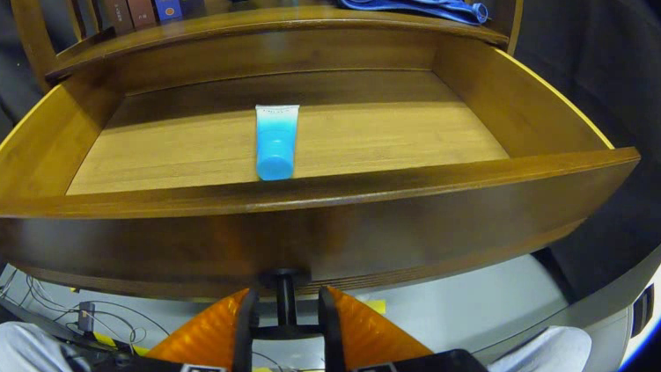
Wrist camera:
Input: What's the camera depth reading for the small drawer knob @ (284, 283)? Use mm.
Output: 128
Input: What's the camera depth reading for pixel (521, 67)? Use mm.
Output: 208
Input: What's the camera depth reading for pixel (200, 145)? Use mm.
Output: 263
